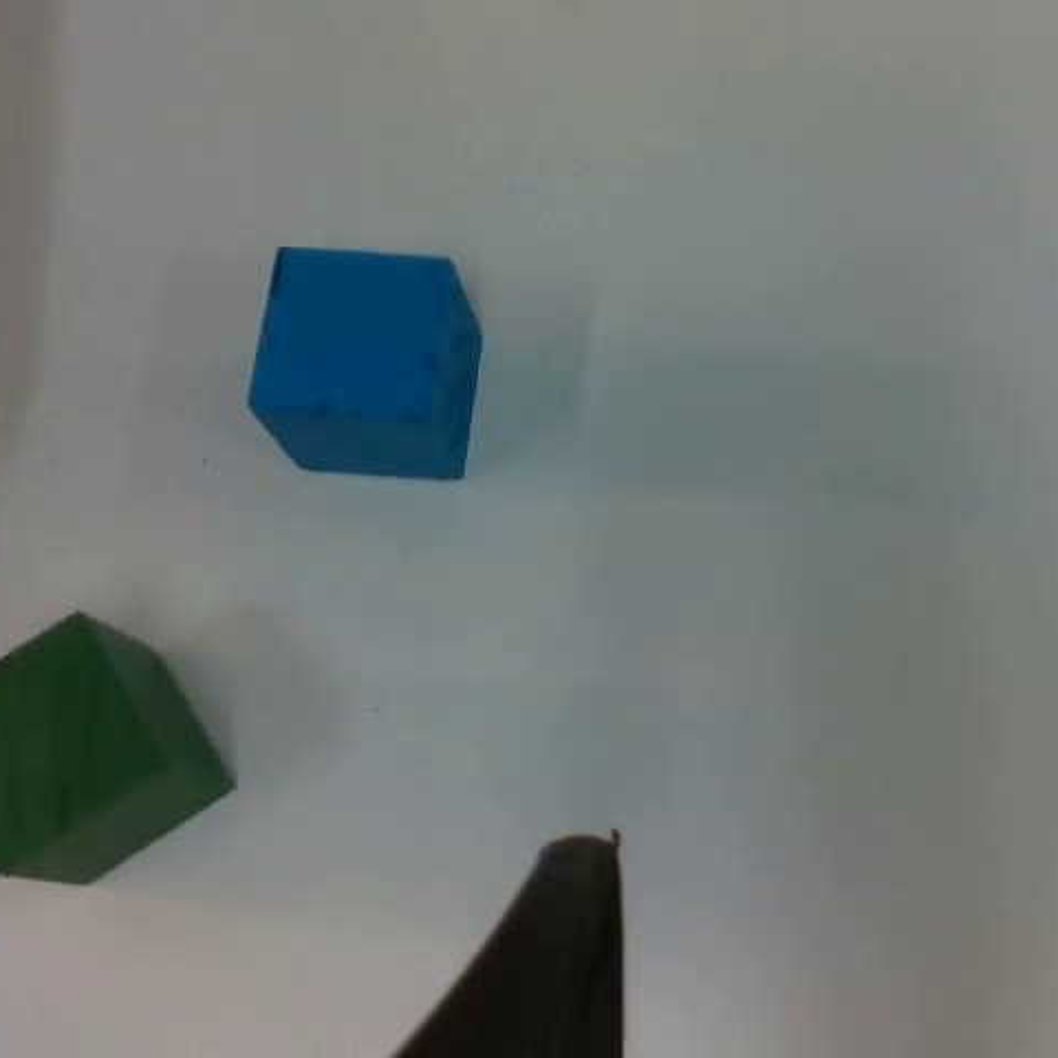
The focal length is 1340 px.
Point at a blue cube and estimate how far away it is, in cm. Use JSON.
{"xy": [369, 360], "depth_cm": 37.0}
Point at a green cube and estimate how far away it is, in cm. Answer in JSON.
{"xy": [78, 748], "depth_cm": 34.2}
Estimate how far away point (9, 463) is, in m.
0.420
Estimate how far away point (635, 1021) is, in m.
0.365
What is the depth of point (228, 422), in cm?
42.2
